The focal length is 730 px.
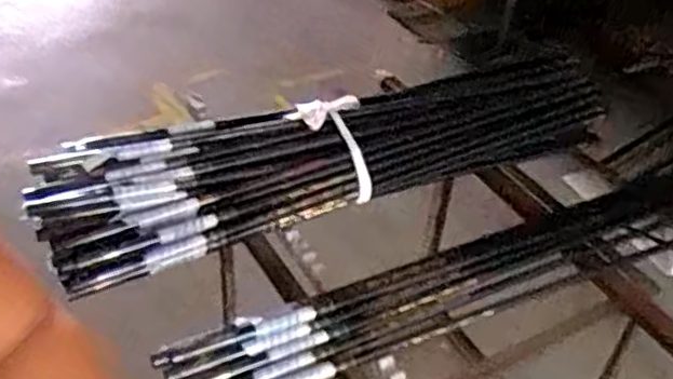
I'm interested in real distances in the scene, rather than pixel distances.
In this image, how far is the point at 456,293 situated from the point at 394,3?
1.72 meters

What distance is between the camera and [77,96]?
2396 millimetres

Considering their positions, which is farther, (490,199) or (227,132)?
(490,199)

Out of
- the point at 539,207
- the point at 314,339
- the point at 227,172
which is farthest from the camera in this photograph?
the point at 539,207

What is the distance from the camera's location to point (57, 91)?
2.42 m

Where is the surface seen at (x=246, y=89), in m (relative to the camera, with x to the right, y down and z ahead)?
(-0.307, -0.344, 2.491)

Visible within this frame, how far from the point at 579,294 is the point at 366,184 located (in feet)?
1.19

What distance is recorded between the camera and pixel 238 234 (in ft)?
3.41

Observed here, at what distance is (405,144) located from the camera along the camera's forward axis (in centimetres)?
117.3

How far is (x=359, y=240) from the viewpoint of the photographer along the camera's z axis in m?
1.80

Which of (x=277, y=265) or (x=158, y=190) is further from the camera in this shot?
(x=277, y=265)

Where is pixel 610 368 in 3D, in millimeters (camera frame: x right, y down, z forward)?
(529, 346, 1393)

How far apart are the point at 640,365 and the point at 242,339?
3.608ft

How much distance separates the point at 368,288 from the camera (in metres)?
1.03

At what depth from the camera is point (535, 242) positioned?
1132 mm

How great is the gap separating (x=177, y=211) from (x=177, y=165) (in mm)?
72

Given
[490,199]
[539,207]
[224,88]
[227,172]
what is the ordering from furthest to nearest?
[224,88], [490,199], [539,207], [227,172]

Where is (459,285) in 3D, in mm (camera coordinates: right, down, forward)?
(177, 138, 1043)

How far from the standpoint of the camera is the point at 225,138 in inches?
43.58

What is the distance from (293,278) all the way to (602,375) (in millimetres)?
681

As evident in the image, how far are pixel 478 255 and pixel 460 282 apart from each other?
0.194 feet

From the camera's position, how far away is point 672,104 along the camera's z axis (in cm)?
186.2
